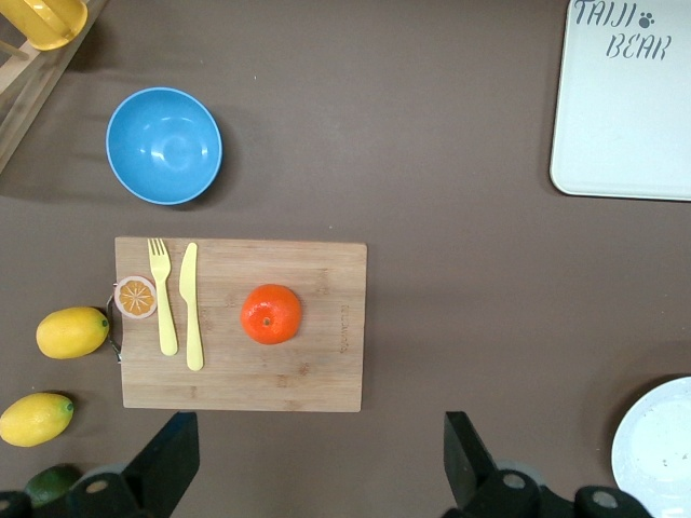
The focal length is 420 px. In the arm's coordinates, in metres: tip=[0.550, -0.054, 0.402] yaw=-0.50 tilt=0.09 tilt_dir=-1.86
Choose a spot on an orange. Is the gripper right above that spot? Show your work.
Orange: at (272, 310)
Spot straight below the gripper: (335, 259)
Gap right in the image ≈ -0.077 m
Gap up in the image ≈ -0.050 m
Image right, in the arm's axes = (cos(yaw), sin(yaw)) = (cos(-0.50), sin(-0.50)) = (0.878, -0.479)
Image up, in the arm's axes = (-sin(yaw), cos(yaw)) = (0.479, 0.878)
Move = gap right × image right + gap up × image up = -0.077 × (0.878, -0.479) + (-0.050) × (0.479, 0.878) = (-0.092, -0.007) m
Goal = tip + move = (0.550, -0.054) + (-0.092, -0.007) = (0.458, -0.061) m
Length of the move = √((-0.092)² + (-0.007)²) = 0.092 m
Lined up (within 0.02 m)? 0.092 ≥ 0.02, so no
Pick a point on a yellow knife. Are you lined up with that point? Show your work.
Yellow knife: at (188, 272)
Spot straight below the gripper: (335, 259)
Gap right in the image ≈ -0.193 m
Gap up in the image ≈ -0.011 m
Image right, in the arm's axes = (cos(yaw), sin(yaw)) = (cos(-0.50), sin(-0.50)) = (0.878, -0.479)
Image up, in the arm's axes = (-sin(yaw), cos(yaw)) = (0.479, 0.878)
Move = gap right × image right + gap up × image up = -0.193 × (0.878, -0.479) + (-0.011) × (0.479, 0.878) = (-0.175, 0.083) m
Goal = tip + move = (0.550, -0.054) + (-0.175, 0.083) = (0.375, 0.029) m
Length of the move = √((-0.175)² + 0.083²) = 0.194 m
Lined up (within 0.02 m)? 0.194 ≥ 0.02, so no
